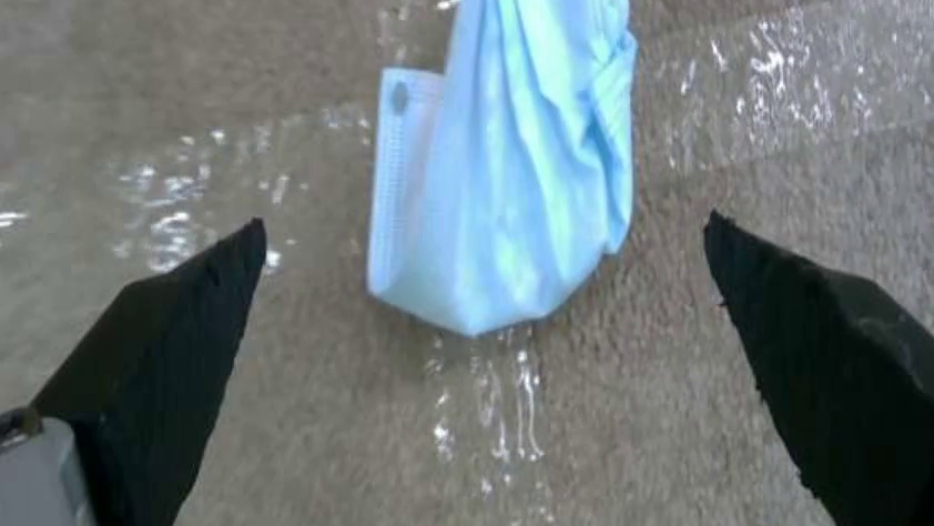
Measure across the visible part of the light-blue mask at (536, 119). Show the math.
Physical size ≈ 9.3 cm
Edges: (378, 114), (631, 123)
Size in the image = sqrt((631 - 378)^2 + (123 - 114)^2) = 253 px
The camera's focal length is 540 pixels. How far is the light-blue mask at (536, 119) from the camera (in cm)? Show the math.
Distance = focal length * physical size / size in the image = 540 * 9.3 / 253 = 19.8 cm
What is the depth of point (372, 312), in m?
0.213
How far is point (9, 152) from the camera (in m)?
0.203
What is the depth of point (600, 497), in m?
0.221
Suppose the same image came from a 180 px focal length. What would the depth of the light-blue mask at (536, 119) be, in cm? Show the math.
Distance = focal length * physical size / size in the image = 180 * 9.3 / 253 = 6.6 cm
